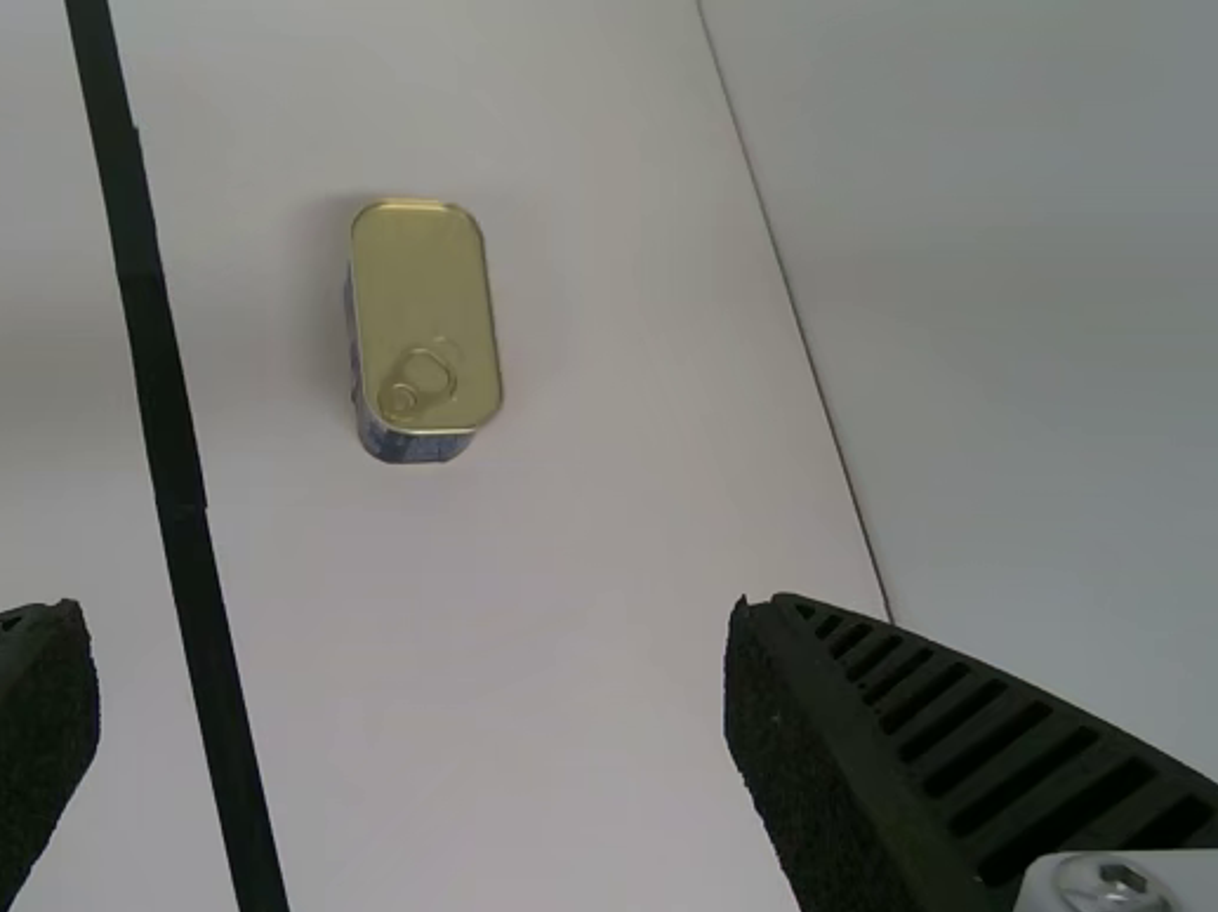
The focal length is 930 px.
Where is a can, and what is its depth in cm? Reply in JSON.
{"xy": [425, 366], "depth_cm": 36.6}
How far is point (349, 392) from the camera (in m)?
0.405
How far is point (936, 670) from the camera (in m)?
0.092
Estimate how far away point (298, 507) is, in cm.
38.8
